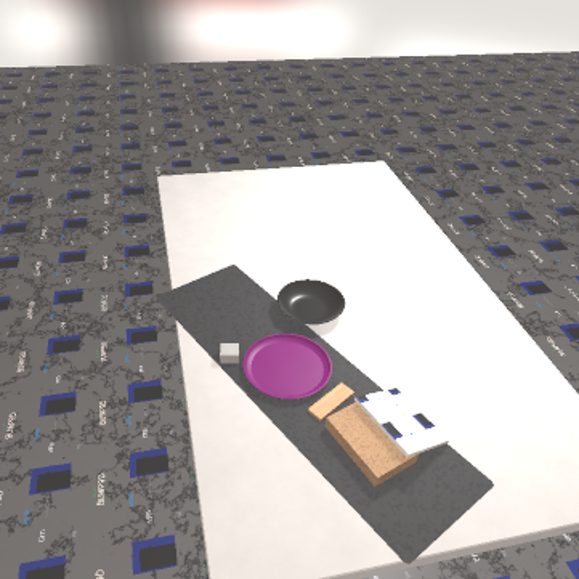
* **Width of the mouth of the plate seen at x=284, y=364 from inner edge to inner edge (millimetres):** 156
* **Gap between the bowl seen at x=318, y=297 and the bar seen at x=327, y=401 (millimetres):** 137
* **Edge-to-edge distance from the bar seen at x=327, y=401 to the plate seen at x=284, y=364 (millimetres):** 12
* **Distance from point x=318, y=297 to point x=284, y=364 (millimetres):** 209
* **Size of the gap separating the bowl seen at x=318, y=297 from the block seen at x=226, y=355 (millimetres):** 118
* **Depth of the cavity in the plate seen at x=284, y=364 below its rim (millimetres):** 9
